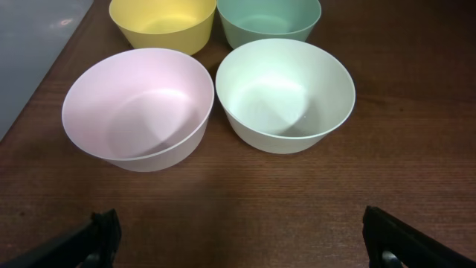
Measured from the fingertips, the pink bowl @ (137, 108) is 18.9 centimeters away.
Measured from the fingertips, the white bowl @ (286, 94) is 19.2 centimeters away.
